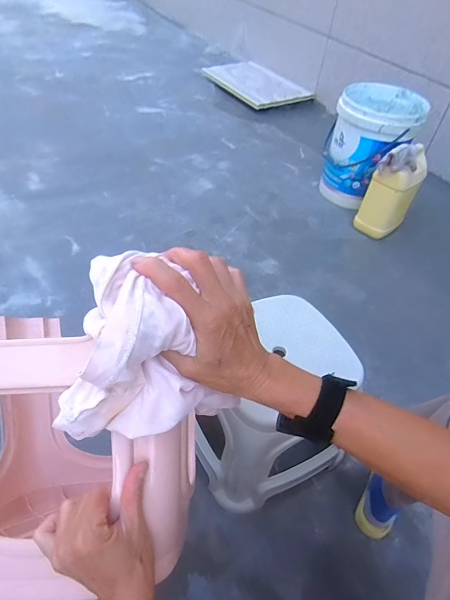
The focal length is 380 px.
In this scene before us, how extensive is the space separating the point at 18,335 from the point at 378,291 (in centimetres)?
100.6

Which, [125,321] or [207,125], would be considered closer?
[125,321]

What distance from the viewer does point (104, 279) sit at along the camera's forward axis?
0.289 meters

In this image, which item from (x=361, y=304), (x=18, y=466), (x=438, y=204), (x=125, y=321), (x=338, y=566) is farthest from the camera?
(x=438, y=204)

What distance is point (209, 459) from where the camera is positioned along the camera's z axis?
726mm

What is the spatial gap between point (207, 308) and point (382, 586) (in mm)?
718

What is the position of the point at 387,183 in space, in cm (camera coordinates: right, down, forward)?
(52.0, -36.5, 128.3)

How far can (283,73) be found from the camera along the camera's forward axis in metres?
2.264

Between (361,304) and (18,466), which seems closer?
(18,466)

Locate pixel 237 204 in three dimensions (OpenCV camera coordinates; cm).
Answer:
(4.6, -36.1, 151.2)

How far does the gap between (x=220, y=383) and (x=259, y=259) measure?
100.6cm

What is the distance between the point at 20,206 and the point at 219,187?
750 mm

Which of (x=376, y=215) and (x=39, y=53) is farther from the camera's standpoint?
(x=39, y=53)

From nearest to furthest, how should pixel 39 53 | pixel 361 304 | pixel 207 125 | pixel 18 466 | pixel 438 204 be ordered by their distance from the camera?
pixel 18 466 < pixel 361 304 < pixel 438 204 < pixel 207 125 < pixel 39 53

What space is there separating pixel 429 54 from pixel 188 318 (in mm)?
1817

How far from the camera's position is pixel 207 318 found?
0.976ft

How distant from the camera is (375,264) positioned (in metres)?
1.284

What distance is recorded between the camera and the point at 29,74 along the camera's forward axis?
2.157 meters

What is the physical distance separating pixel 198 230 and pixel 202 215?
95mm

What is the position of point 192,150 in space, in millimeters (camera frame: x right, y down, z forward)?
(-146, -651, 1749)

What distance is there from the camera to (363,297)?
1.186 meters

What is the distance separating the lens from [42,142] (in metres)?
1.664

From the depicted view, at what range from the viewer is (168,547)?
34.2 centimetres
